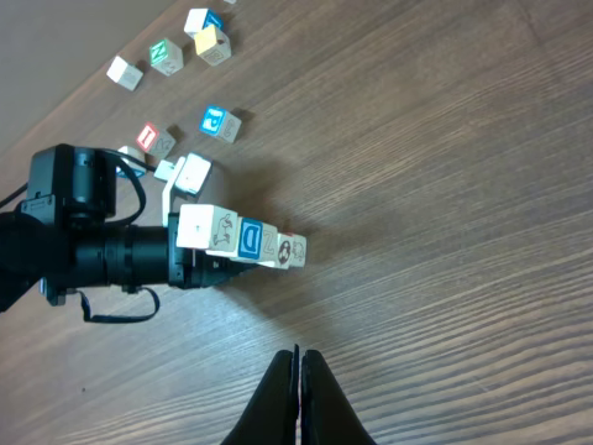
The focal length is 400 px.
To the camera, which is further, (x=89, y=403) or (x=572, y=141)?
(x=89, y=403)

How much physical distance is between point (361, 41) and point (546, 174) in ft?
0.725

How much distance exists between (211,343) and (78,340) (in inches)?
9.14

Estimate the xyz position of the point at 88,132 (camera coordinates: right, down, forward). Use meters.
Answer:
(-0.319, -0.137, 0.611)

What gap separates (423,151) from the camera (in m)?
0.361

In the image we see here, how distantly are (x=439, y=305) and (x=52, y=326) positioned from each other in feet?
1.759

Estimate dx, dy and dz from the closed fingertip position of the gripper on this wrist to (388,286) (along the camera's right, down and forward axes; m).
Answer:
(0.082, 0.022, 0.262)

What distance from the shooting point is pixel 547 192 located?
309 mm

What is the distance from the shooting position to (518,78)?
333 millimetres

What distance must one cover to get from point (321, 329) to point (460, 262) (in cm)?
13.9

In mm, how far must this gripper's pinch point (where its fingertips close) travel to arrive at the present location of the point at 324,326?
292

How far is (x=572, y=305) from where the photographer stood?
290mm

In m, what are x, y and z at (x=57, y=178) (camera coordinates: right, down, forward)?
(-0.204, -0.037, 0.341)

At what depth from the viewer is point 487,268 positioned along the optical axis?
321mm

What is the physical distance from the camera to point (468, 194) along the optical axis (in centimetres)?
33.7

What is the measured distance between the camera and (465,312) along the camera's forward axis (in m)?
0.324

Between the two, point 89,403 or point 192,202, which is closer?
point 192,202

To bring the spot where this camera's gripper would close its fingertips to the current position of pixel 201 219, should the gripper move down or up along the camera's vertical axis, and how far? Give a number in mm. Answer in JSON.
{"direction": "up", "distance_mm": 37}

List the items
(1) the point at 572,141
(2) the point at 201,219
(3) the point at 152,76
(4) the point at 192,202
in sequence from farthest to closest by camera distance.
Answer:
(3) the point at 152,76, (4) the point at 192,202, (1) the point at 572,141, (2) the point at 201,219

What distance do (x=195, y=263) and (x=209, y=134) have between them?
16.1 cm

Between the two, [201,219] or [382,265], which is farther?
[382,265]

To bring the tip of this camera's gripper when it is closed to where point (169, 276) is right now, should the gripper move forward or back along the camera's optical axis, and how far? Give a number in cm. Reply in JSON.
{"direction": "forward", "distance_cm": 24.7}

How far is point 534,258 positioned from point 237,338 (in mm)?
287

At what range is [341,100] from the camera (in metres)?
0.410

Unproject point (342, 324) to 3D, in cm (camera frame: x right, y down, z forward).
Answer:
(4.3, 9.4, 37.1)

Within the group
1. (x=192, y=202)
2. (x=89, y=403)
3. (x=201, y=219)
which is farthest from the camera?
(x=89, y=403)

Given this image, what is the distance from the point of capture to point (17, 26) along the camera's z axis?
0.530 m
